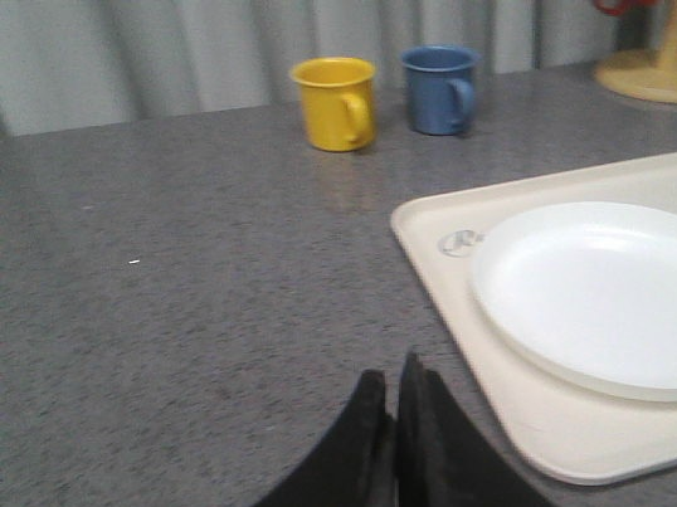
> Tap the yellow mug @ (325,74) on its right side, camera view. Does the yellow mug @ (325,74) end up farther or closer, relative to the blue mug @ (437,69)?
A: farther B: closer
A
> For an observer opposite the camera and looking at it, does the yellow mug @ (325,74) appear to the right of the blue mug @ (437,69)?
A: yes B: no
A
